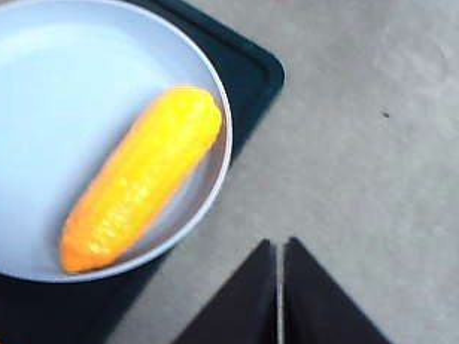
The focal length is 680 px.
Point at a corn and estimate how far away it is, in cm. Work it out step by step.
Pixel: (169, 139)
Edge pixels: (65, 270), (206, 91)
Apparent size = √((206 − 65)² + (270 − 91)²) = 228 px
Physical size ≈ 14.1 cm
Distance from the camera = focal length × physical size ÷ apparent size = 680 × 14.1 ÷ 228 = 42.1 cm
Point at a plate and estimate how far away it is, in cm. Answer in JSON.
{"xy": [29, 93], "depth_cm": 46.9}
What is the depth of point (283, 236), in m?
0.453
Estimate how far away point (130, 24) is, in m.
0.496
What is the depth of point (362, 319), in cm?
9.1
